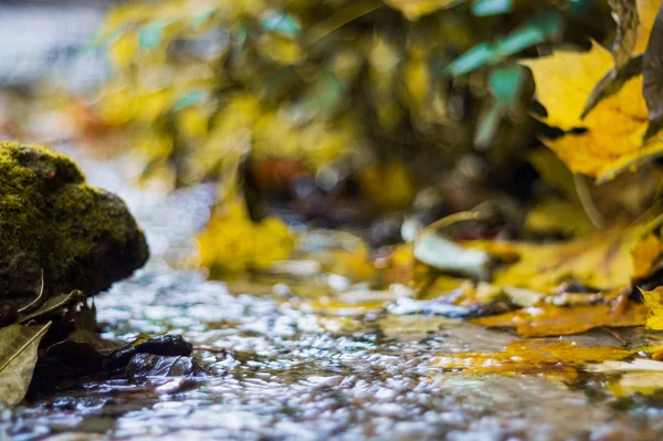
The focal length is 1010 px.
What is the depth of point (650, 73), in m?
0.610
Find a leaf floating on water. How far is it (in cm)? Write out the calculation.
Position in the image: (533, 360)
Endpoints: (433, 363), (630, 354)
Span in pixels = √((630 - 433)² + (363 - 354)²) = 197 px
Real span ≈ 10.9 cm
Depth = focal length × real span / span in pixels = 1010 × 10.9 / 197 = 55.9 cm
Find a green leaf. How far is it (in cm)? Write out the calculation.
Position in the image: (508, 43)
Endpoints: (446, 72), (560, 19)
Span in pixels = √((560 - 446)² + (72 - 19)²) = 126 px
Real span ≈ 9.4 cm
Depth = focal length × real span / span in pixels = 1010 × 9.4 / 126 = 75.3 cm
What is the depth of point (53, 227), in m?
0.610
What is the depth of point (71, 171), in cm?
63.6
